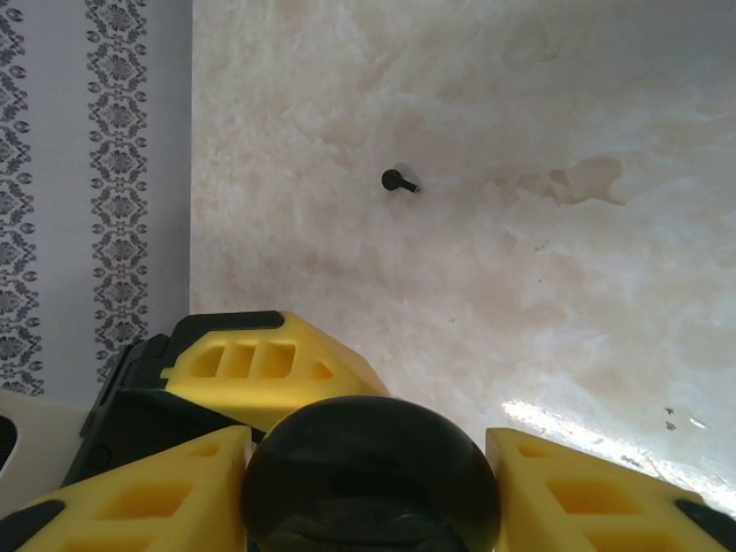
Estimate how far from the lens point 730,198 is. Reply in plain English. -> Roughly 21.0cm.
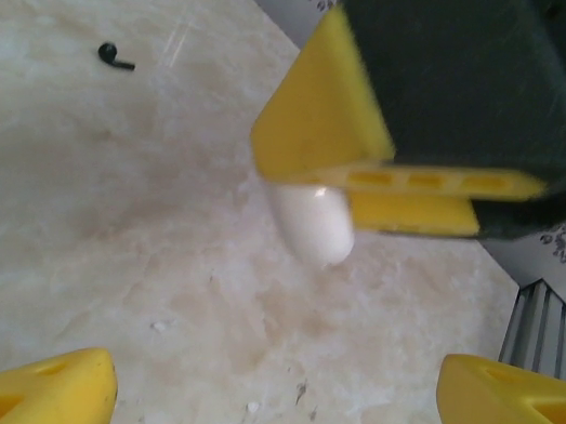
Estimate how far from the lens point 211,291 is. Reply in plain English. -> Roughly 28.3cm.
